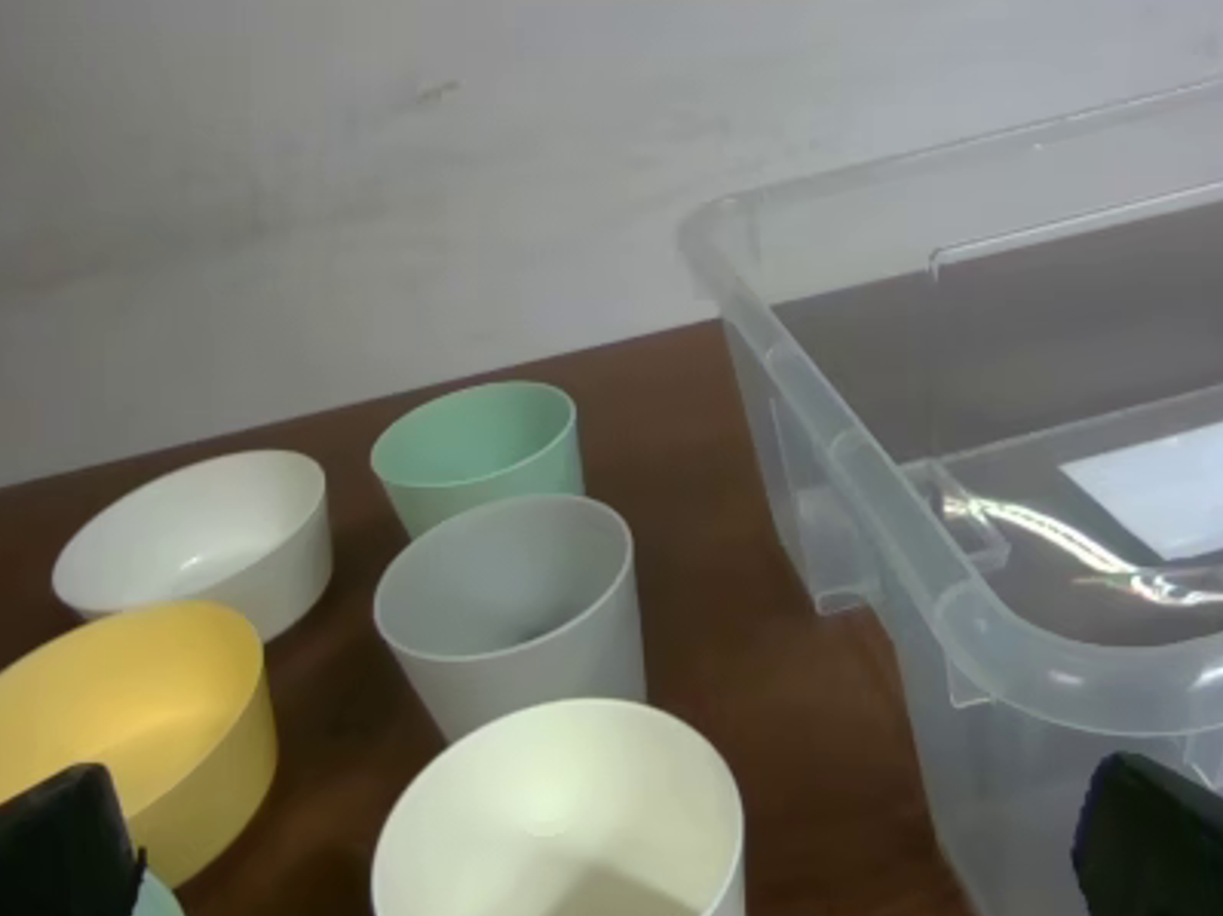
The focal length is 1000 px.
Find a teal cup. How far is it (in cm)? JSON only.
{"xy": [479, 445], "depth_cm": 39.9}
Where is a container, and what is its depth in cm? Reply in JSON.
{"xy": [1160, 341], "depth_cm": 41.6}
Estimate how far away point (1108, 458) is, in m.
0.408
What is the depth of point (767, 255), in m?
0.372
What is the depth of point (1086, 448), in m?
0.415
